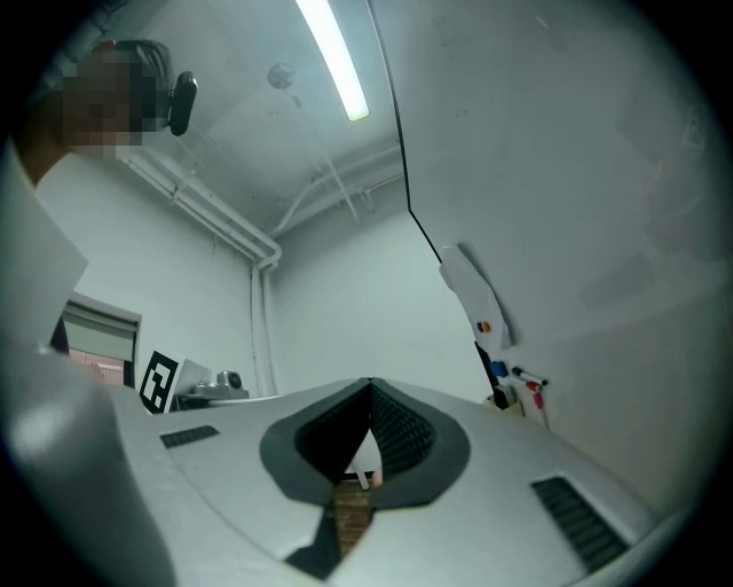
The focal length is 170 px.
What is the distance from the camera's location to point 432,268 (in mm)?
1762

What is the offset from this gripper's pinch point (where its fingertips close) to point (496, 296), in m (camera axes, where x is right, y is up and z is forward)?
(0.268, 0.053, 0.202)

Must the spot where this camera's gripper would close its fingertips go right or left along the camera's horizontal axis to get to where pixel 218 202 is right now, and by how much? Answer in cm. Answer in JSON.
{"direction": "left", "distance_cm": 137.9}

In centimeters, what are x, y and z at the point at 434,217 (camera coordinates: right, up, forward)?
(19.2, 23.0, 46.1)

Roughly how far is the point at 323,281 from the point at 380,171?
5.212 ft

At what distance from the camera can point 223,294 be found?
1.466 metres

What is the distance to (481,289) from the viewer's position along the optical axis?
35.3cm

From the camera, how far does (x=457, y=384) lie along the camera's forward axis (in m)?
1.351

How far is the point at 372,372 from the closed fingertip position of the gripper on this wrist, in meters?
1.618

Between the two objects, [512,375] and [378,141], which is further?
[378,141]

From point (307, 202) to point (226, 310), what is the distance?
171.7cm

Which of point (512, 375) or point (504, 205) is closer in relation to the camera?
point (504, 205)

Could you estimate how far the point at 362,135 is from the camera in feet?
5.540

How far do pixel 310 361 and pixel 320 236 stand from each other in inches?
65.04

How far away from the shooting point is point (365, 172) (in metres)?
2.005

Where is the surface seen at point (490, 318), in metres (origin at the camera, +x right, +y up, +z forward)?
(0.287, -0.051, 0.358)

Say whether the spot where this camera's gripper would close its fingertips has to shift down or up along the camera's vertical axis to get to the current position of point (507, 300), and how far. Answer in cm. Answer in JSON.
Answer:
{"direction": "up", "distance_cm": 4.5}

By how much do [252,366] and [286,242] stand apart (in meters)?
1.856

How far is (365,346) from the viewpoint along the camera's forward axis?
168.0cm

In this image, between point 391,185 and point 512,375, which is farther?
point 391,185

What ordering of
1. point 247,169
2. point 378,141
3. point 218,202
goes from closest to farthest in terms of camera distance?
point 218,202, point 247,169, point 378,141

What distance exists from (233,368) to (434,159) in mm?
1921

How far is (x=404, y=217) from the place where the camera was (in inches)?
81.88

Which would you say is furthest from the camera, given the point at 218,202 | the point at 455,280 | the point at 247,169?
the point at 247,169

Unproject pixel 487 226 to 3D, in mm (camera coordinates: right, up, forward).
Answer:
(204, 120, 252)

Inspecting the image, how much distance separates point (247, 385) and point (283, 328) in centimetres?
80.3

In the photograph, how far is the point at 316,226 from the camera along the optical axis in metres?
2.428
